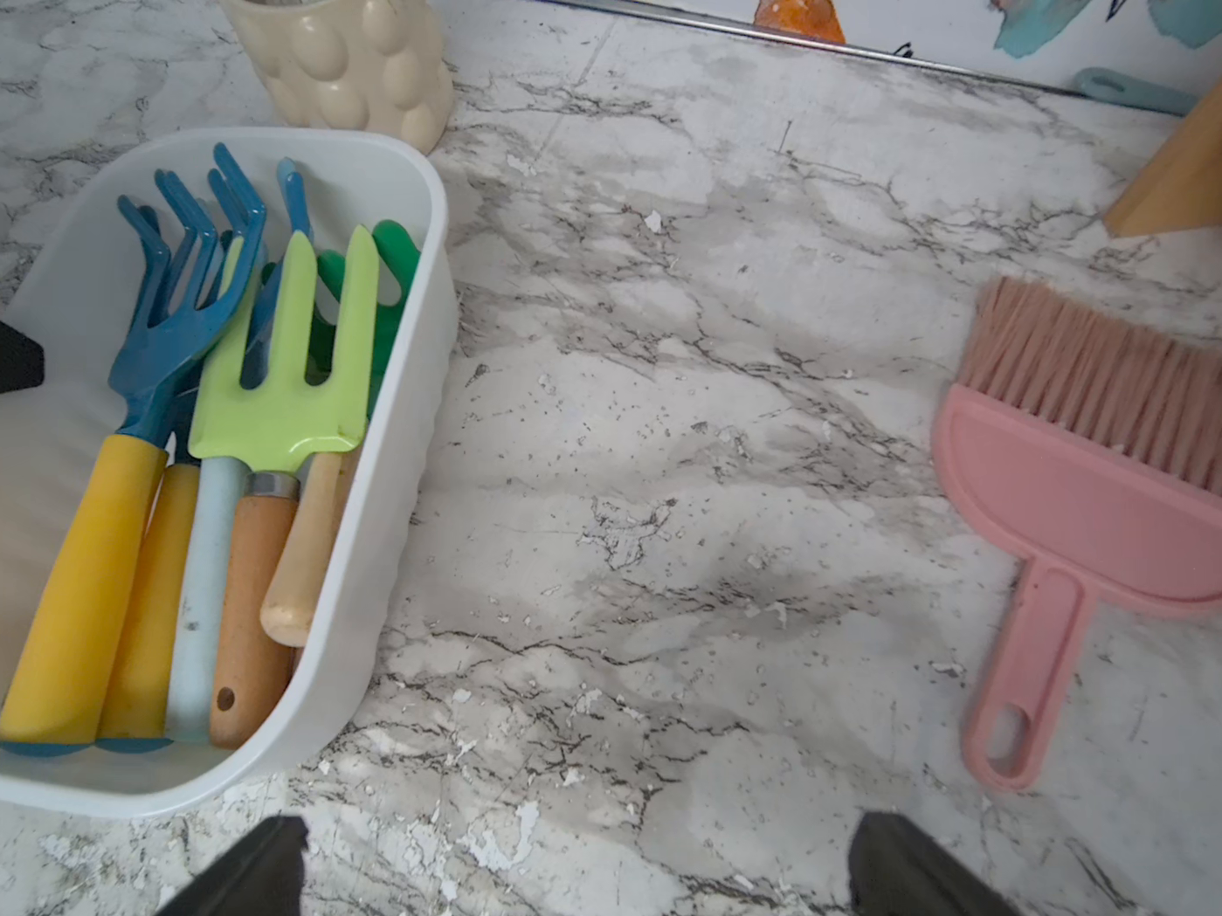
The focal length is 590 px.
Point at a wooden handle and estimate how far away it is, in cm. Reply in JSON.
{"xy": [296, 583], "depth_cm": 18.1}
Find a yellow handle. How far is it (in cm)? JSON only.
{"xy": [51, 707], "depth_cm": 17.6}
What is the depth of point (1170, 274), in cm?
26.7
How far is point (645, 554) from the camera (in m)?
0.24
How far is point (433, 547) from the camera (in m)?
0.24
